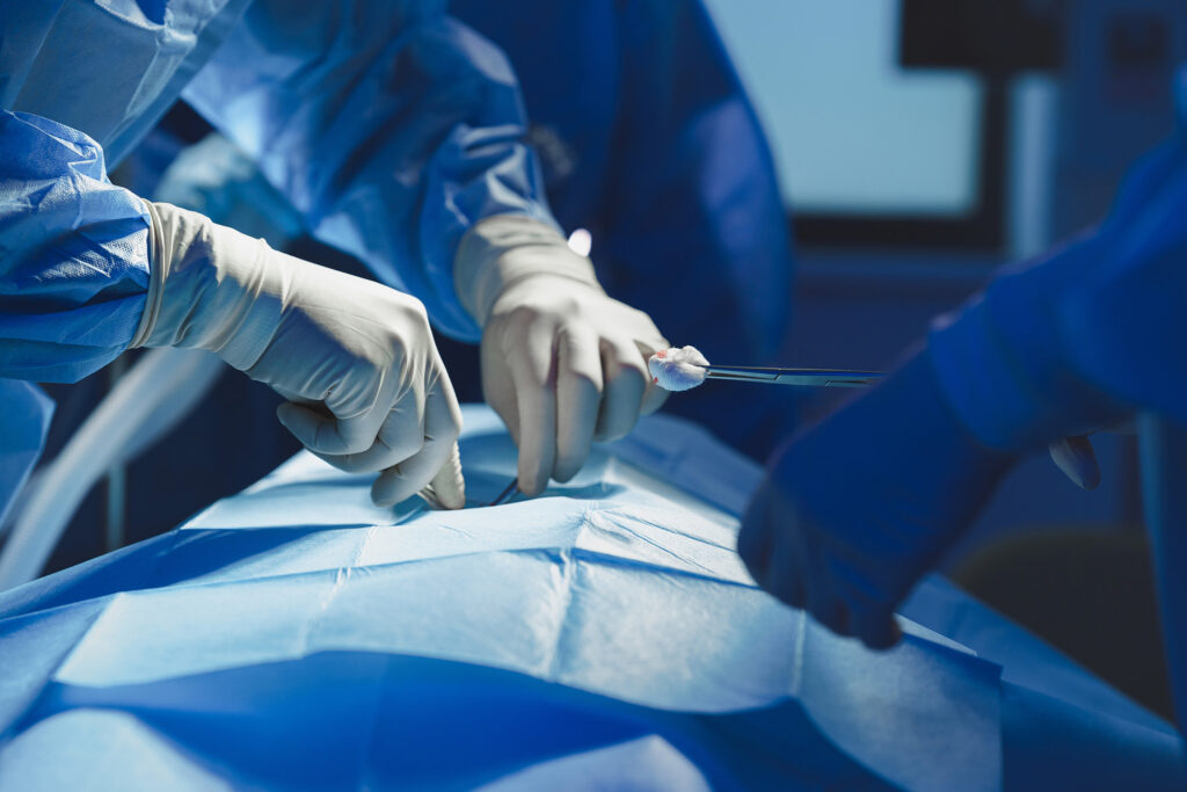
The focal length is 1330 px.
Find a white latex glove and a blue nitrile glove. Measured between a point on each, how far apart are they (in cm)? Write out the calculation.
White latex glove: at (312, 350), depth ≈ 75.8 cm
Blue nitrile glove: at (867, 503), depth ≈ 57.3 cm
Difference in the image plane ≈ 28.6 cm
Depth difference = 75.8 − 57.3 = 18.5 cm
Distance = √(difference in the image plane² + depth difference²) = √(28.6² + 18.5²) = 34.1 cm
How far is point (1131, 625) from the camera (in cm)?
110.6
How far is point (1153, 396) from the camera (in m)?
0.479
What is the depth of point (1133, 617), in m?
1.109
